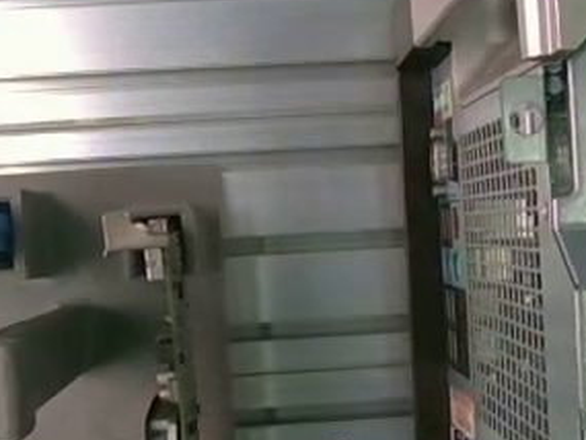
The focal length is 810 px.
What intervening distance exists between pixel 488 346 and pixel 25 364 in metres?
0.16

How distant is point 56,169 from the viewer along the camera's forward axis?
14.70 inches

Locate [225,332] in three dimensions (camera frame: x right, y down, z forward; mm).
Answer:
(-31, 51, 370)

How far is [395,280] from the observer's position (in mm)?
377

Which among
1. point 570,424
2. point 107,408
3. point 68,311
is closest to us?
point 570,424

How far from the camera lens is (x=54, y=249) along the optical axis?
14.40 inches

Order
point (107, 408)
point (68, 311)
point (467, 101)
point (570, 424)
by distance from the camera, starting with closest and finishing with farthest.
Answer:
point (570, 424) → point (467, 101) → point (68, 311) → point (107, 408)

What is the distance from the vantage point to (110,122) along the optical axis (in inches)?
14.74

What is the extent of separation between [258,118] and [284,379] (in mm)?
122

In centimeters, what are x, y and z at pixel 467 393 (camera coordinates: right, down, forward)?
(7.1, 7.1, 32.8)

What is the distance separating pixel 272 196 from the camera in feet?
1.23

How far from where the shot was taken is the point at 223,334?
0.37 m

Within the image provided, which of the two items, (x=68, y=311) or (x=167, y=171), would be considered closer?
(x=68, y=311)

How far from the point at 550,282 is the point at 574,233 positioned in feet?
0.05

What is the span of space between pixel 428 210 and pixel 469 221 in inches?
1.80

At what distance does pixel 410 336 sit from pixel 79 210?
0.535 feet

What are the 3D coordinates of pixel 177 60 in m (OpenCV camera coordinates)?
(-0.053, -0.073, 0.375)

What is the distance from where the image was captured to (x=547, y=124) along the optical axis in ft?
0.75

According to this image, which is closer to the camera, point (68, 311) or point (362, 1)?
point (68, 311)

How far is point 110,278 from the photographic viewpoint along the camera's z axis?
1.210ft

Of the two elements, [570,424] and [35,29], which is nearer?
[570,424]

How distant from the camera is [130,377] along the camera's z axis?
0.37 metres

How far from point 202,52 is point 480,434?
0.679 ft
